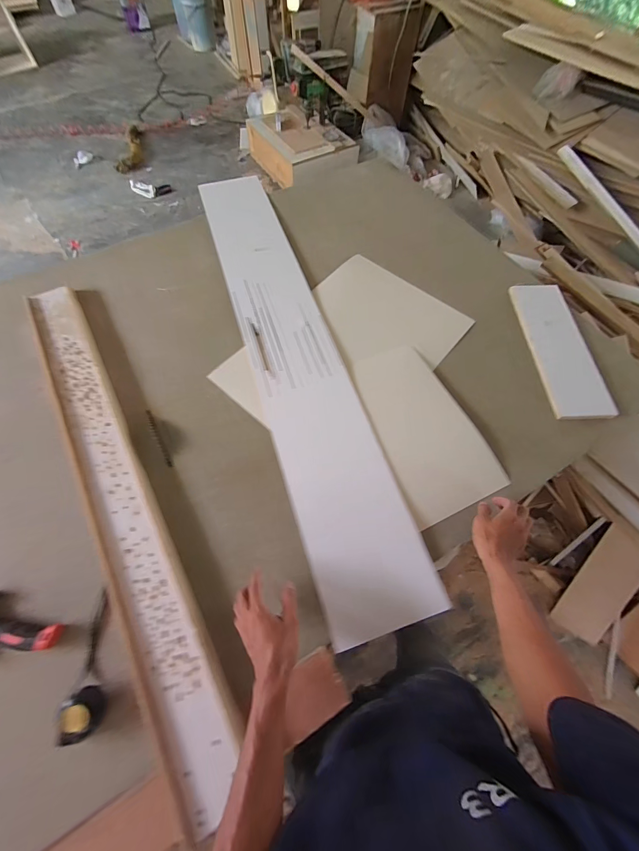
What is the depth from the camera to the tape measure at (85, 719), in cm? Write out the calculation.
Edge pixels: (105, 692), (56, 742)
Real span across the line of sight ≈ 10.8 cm
Span in pixels = sqrt((105 - 56)^2 + (742 - 692)^2) = 70 px
Focal length ≈ 320 px
Depth = focal length * real span / span in pixels = 320 * 10.8 / 70 = 49.4 cm
